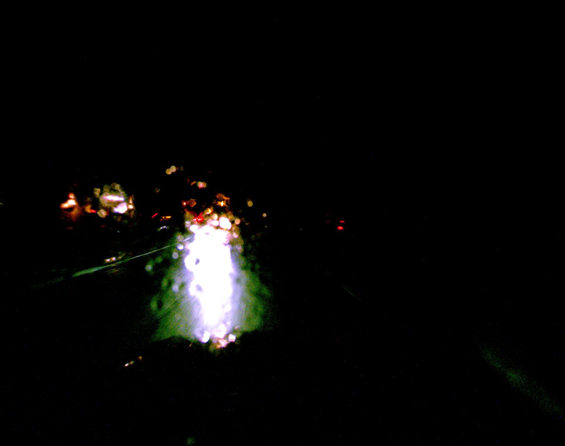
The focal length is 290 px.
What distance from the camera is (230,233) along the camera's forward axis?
24531 millimetres

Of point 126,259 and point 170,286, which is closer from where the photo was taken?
point 170,286

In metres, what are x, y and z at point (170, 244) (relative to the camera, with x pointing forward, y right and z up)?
(22.66, -9.35, -1.73)

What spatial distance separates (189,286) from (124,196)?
33310mm

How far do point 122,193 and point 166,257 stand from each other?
2654 cm

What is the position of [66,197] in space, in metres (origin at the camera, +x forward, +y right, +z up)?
(26.09, -21.17, 2.47)

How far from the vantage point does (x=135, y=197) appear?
3675cm

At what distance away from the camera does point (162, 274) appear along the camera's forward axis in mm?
8575

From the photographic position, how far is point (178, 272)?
8.75 m

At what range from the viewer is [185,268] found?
9.78 m

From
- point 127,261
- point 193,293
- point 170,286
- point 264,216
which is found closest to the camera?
point 193,293

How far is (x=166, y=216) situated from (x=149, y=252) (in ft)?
139

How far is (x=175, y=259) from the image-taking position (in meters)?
12.4

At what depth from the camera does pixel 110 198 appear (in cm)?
3176

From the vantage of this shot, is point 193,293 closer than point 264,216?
Yes

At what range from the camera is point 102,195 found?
3065 centimetres

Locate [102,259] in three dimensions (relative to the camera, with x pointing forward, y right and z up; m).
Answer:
(12.40, -8.30, -1.63)

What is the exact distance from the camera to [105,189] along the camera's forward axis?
3114 cm

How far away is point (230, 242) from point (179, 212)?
24.5 ft

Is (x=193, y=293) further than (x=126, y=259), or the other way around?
(x=126, y=259)

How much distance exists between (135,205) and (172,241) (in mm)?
18174

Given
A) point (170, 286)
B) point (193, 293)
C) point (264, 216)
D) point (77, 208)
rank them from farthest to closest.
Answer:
1. point (264, 216)
2. point (77, 208)
3. point (170, 286)
4. point (193, 293)

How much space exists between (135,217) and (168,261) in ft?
97.2
